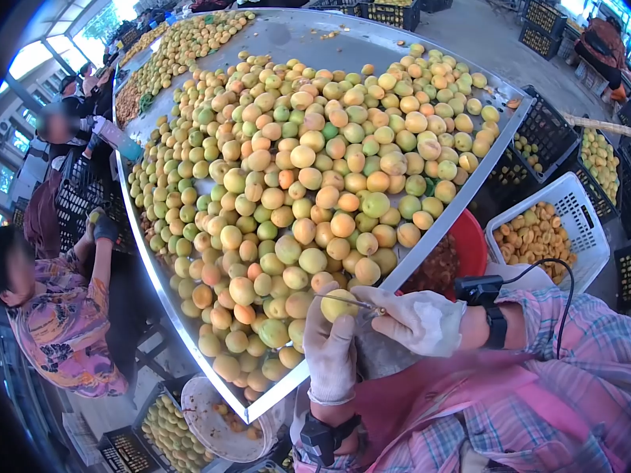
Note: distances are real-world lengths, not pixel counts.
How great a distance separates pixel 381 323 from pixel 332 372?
8.1cm

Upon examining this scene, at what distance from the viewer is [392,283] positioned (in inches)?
14.01

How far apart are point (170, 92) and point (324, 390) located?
127.1 centimetres

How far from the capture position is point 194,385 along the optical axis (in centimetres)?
55.0

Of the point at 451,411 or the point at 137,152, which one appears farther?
the point at 137,152

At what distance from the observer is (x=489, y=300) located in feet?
0.785

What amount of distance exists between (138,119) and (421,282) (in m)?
1.401

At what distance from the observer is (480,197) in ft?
2.489

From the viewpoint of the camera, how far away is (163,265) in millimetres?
510

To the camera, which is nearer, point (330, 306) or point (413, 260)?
point (330, 306)

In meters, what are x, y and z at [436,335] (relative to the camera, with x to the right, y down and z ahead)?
(0.125, 0.104, 0.217)

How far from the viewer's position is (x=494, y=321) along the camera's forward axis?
0.207 m

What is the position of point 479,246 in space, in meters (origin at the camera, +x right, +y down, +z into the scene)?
(0.423, 0.025, 0.524)

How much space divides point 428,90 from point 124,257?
148.0 centimetres

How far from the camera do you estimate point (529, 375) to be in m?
0.168

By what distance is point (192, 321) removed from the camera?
45.3 centimetres

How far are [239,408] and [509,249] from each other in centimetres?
86.9

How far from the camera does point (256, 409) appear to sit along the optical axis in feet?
1.131

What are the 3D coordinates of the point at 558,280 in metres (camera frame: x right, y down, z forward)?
(0.891, 0.164, 0.538)

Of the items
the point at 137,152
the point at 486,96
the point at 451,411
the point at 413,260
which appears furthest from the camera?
the point at 137,152

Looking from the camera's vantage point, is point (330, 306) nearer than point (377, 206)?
Yes

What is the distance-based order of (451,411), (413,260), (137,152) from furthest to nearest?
(137,152) > (413,260) > (451,411)

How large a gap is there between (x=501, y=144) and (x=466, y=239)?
0.984ft
